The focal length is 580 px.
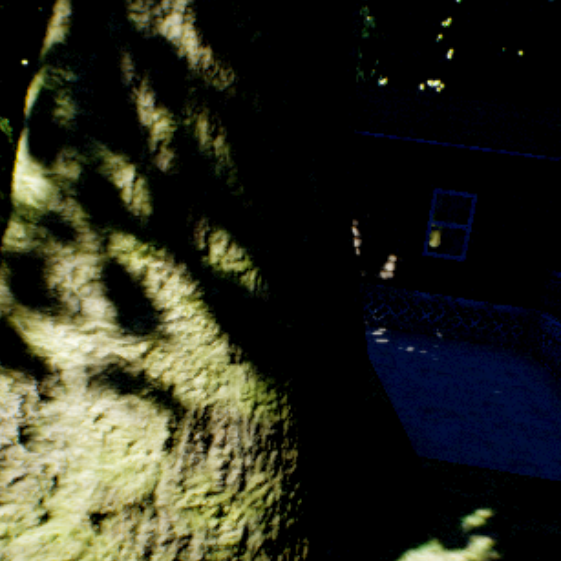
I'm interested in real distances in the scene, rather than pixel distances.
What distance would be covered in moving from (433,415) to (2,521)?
622cm

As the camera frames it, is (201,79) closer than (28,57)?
Yes

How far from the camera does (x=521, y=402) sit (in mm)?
9115

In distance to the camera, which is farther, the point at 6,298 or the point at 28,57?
the point at 28,57

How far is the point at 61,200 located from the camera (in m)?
3.07

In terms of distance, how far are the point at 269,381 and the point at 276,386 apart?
0.20 feet

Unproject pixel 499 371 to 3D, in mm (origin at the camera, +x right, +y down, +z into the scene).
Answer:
(4441, 1884, 11270)

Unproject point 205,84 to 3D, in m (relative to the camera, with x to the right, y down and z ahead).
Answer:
(-0.35, -0.92, 3.07)

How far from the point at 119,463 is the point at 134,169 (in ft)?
4.77

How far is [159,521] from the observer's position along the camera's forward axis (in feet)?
9.62

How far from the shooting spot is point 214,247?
3.06 meters

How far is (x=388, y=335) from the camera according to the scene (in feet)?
45.3

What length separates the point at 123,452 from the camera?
293 centimetres

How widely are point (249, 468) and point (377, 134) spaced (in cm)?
1111

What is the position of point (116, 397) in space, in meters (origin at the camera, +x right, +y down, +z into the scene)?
(-0.82, 0.61, 2.98)

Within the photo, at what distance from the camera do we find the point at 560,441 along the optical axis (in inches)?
291

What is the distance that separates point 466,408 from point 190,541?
643cm

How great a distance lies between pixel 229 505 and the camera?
9.89ft

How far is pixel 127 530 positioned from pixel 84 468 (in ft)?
1.24

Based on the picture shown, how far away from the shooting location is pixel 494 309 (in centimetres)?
1406
